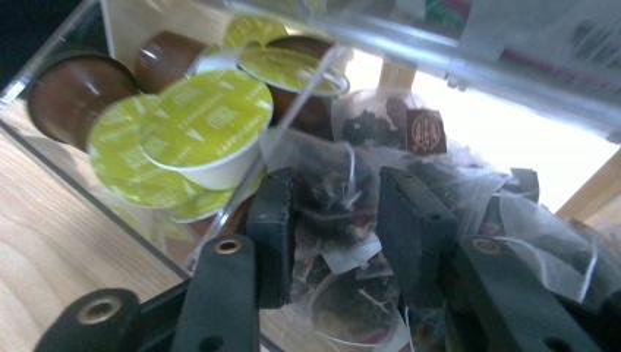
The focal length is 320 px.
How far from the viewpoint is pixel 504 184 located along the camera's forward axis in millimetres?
115

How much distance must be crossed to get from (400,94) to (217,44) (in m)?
0.10

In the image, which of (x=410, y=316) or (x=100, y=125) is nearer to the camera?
(x=410, y=316)

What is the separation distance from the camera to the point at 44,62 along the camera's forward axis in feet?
0.48

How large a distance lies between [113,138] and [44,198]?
12.2cm

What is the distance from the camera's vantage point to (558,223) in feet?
0.34

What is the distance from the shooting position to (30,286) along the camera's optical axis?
0.551 ft

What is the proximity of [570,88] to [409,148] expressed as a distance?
66mm

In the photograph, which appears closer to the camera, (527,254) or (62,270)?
(527,254)

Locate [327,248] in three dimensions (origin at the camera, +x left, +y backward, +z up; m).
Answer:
(-0.006, -0.109, -0.025)

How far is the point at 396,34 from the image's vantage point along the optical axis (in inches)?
3.59

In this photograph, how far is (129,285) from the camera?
0.559 ft

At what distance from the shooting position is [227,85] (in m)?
0.13

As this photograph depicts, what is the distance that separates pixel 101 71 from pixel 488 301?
183mm

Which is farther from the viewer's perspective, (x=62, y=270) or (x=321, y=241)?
(x=62, y=270)

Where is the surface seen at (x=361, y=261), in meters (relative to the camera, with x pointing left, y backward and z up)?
(-0.018, -0.109, -0.030)

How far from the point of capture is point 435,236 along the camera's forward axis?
0.224ft
